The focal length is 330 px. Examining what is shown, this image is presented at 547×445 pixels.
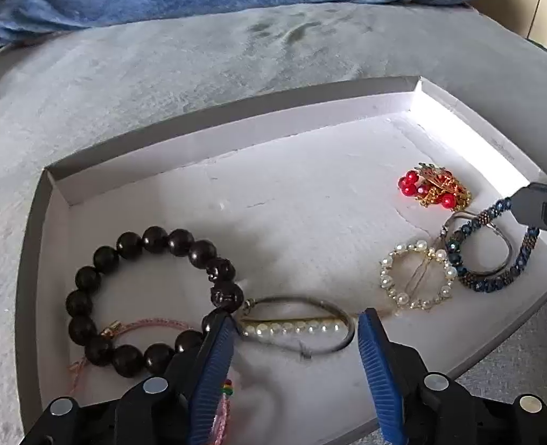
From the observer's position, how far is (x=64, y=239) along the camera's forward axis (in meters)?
0.172

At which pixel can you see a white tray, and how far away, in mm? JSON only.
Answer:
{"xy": [244, 135], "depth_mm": 219}

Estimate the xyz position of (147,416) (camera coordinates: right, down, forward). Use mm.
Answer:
(-30, 43, 62)

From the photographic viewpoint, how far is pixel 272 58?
0.333 meters

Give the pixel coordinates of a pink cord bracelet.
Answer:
[217,426]

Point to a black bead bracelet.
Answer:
[145,298]

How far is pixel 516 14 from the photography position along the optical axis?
91.5 cm

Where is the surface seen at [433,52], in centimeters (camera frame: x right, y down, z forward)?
(22.1, -24.5, 38.7)

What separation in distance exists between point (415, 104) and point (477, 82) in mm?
174

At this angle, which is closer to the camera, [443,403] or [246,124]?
[443,403]

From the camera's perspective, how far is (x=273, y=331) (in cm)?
14.0

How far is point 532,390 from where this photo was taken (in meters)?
0.110

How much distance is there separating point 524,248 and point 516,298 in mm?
29

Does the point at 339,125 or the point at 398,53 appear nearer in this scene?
the point at 339,125

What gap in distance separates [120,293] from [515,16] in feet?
5.336

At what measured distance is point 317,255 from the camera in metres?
0.168

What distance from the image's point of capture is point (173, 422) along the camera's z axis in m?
0.066

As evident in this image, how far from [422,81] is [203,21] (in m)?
0.428

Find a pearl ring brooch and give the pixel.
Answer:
(419,276)

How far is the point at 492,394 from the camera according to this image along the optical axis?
11.3 cm

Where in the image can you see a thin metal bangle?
[325,303]

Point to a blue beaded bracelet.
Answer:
(492, 254)

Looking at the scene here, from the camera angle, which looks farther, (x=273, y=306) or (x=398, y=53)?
(x=398, y=53)
